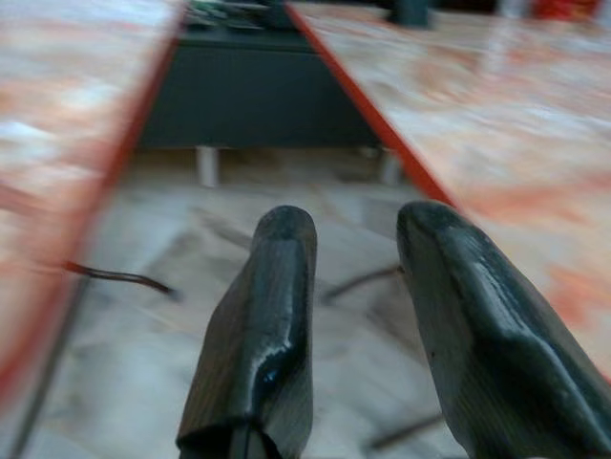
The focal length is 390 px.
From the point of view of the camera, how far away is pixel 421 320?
0.09 metres

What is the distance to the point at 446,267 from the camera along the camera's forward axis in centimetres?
6.9

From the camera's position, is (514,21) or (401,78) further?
(514,21)

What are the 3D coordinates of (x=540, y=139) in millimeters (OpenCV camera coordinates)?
(189, -67, 301)

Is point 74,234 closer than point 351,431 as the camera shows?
Yes

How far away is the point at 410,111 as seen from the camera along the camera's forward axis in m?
0.33

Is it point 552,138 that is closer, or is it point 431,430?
point 552,138

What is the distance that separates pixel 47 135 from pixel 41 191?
0.07m

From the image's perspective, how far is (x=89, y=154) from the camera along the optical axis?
0.23m

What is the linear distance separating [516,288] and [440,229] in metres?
0.02

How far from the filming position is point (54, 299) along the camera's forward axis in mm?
165

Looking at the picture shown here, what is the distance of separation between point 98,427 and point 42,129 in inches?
29.74

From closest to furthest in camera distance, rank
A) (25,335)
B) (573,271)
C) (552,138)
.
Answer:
(25,335)
(573,271)
(552,138)

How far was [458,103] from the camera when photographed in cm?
35.3

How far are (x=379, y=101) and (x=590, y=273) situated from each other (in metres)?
0.22

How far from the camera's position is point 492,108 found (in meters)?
0.35

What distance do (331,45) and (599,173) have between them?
36.9cm

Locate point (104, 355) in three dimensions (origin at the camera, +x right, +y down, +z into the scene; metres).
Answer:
(-0.463, 0.307, 0.894)

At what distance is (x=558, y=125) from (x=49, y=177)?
0.38 m

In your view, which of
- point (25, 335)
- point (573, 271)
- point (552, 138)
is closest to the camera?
point (25, 335)

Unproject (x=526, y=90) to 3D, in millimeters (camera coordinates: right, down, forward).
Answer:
(241, -143, 407)

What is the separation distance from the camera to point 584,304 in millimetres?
163

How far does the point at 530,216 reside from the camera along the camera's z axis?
213 millimetres
